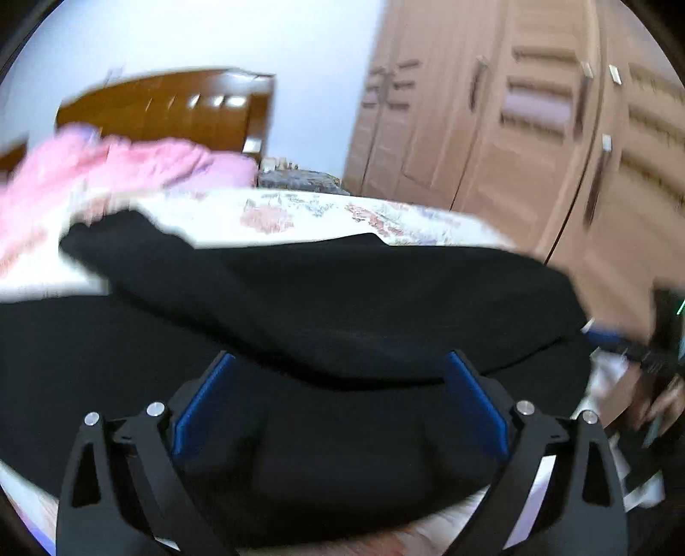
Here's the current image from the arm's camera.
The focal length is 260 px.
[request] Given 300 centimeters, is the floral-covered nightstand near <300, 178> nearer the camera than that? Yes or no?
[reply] Yes
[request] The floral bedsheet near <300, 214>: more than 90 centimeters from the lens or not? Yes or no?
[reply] No
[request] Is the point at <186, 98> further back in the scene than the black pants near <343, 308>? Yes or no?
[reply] Yes
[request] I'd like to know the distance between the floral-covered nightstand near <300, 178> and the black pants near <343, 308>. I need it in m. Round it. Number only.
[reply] 1.50
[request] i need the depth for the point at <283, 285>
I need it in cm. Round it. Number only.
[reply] 24
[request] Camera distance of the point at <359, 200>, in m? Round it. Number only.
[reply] 0.56
